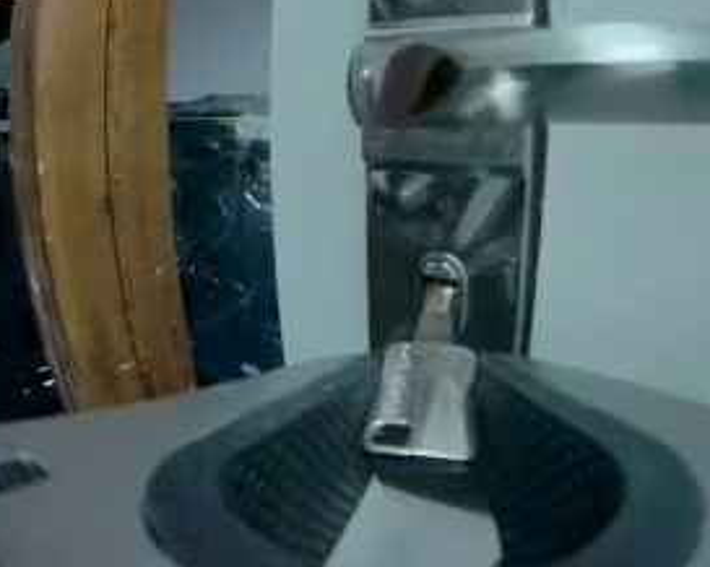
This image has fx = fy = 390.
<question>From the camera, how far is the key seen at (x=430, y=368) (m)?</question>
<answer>Approximately 0.116 m</answer>
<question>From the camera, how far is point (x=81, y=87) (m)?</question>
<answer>Approximately 0.332 m</answer>
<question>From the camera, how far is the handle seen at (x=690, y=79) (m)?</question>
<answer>Approximately 0.082 m</answer>
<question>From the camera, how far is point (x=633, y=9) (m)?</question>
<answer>Approximately 0.084 m</answer>
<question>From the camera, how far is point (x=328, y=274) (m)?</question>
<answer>Approximately 0.187 m</answer>
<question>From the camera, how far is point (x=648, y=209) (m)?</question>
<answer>Approximately 0.107 m</answer>
